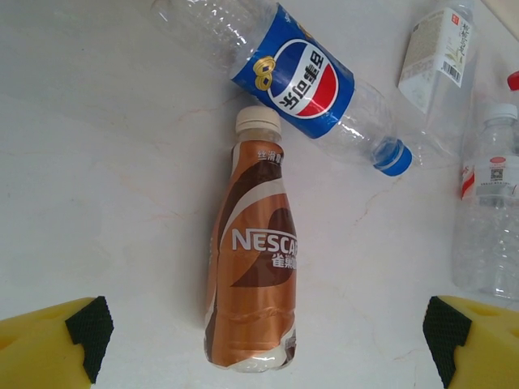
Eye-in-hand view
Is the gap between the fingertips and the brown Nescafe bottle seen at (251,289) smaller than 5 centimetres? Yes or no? no
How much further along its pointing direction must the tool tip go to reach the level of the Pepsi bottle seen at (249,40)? 14.4 centimetres more.
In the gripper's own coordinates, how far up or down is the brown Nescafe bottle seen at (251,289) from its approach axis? You'd move 5.0 centimetres down.
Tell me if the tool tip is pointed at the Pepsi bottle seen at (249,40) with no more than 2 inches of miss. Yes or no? no
